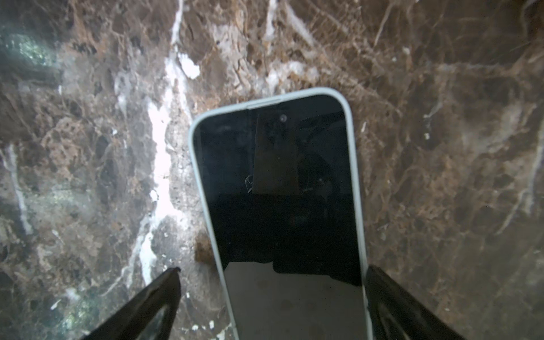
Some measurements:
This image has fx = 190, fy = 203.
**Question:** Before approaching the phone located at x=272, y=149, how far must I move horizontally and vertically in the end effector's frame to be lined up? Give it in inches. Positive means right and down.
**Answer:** 0.1, -2.2

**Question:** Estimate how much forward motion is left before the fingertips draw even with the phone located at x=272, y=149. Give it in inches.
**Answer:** 0.8

